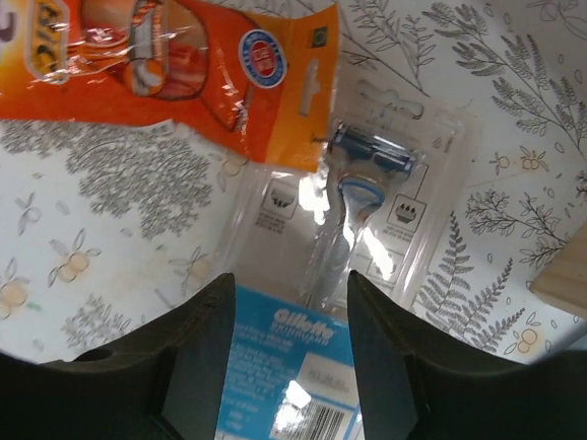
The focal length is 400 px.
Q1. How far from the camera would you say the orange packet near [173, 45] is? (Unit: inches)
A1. It's roughly 6.5 inches from the lens.

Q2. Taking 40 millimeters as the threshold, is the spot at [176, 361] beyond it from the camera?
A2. Yes

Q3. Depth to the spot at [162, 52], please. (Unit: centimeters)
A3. Roughly 16.4 centimeters from the viewpoint.

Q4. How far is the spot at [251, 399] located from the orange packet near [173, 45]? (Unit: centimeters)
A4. About 15.9 centimeters.

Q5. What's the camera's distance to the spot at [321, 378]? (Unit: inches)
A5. Maybe 7.3 inches.

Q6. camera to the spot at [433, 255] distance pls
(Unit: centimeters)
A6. Roughly 20.6 centimeters from the viewpoint.

